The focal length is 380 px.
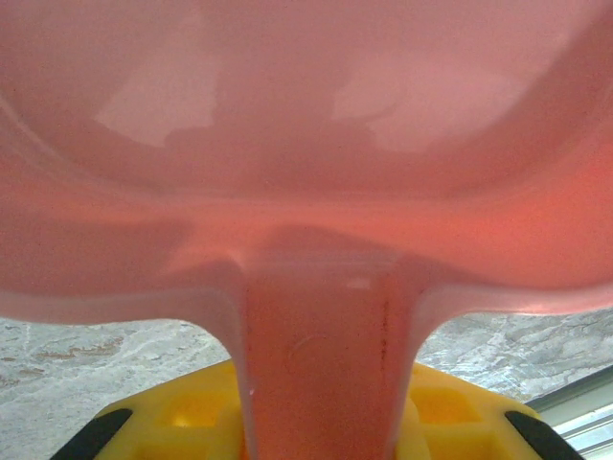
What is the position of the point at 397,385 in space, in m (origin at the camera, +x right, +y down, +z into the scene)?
(0.014, 0.026, 0.062)

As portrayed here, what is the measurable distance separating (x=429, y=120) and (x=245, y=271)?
5.9cm

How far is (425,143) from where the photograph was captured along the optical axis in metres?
0.09

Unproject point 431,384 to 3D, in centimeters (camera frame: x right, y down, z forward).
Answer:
(2.4, 3.1, 7.6)

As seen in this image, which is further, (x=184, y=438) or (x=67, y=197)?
(x=67, y=197)

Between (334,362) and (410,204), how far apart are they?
4.8 cm

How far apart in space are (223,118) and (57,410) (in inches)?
6.14

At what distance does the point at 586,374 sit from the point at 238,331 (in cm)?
18.2

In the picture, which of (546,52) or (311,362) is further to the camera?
(546,52)

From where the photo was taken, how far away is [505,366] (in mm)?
162

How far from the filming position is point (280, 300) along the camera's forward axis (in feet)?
0.20

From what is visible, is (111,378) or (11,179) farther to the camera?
(111,378)

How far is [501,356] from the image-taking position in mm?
156

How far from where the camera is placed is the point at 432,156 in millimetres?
96

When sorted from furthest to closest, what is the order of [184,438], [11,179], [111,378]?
[111,378], [11,179], [184,438]

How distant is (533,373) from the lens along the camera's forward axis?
16.6 cm

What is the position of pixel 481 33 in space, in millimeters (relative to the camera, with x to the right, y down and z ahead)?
(38, -44, 83)

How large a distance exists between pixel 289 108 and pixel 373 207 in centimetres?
3.1

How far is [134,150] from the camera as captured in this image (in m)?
0.09

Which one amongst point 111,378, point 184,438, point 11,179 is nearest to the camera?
point 184,438

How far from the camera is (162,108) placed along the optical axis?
0.286ft

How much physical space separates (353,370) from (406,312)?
0.01 meters

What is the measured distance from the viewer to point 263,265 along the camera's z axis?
0.06m
